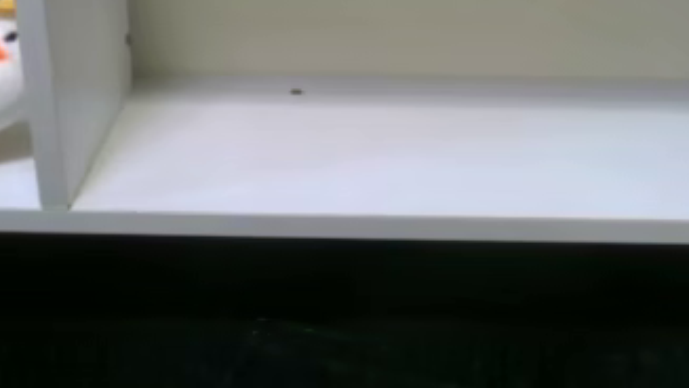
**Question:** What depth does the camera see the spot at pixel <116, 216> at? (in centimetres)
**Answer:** 30.6 cm

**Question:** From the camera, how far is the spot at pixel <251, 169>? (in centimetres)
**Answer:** 35.3 cm

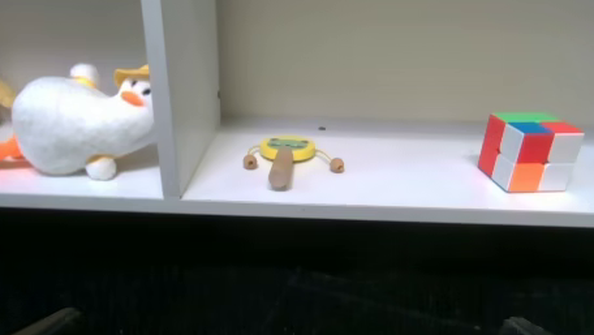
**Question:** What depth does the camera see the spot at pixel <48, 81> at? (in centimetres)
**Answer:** 32.8 cm

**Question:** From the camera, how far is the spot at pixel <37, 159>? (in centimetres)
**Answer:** 32.7 cm

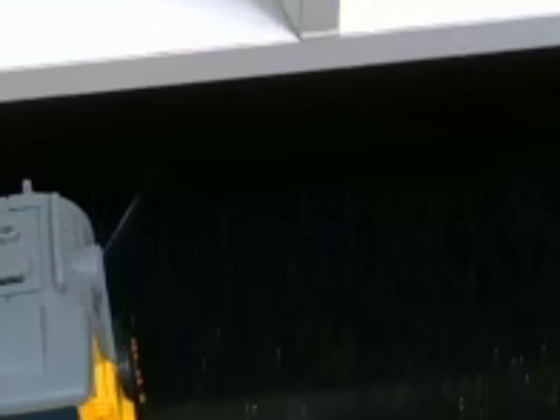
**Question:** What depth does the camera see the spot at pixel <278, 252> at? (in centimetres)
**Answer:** 36.2 cm

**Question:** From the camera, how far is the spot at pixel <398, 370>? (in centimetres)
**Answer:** 31.7 cm

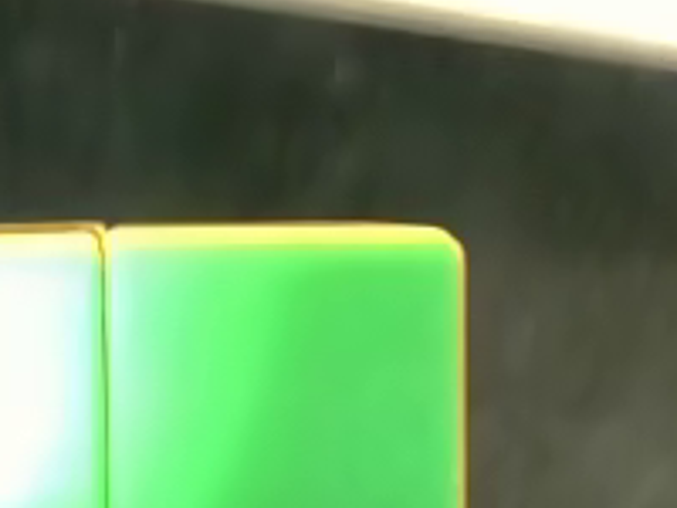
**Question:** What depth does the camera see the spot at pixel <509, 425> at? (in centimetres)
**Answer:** 28.9 cm

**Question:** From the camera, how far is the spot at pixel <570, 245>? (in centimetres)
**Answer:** 30.7 cm

